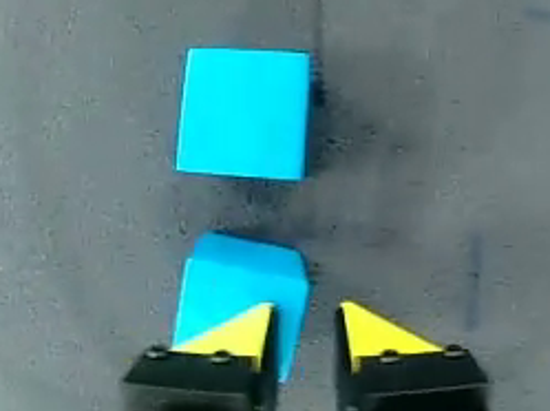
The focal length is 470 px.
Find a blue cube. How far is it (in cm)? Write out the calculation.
Position in the image: (244, 127)
Edge pixels: (239, 175), (249, 51)
Size in the image = sqrt((249 - 239)^2 + (175 - 51)^2) = 124 px
True size: about 2.9 cm
Depth = focal length * true size / size in the image = 470 * 2.9 / 124 = 11.0 cm
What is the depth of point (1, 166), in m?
0.135
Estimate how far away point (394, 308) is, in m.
0.133
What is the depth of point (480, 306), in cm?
13.3
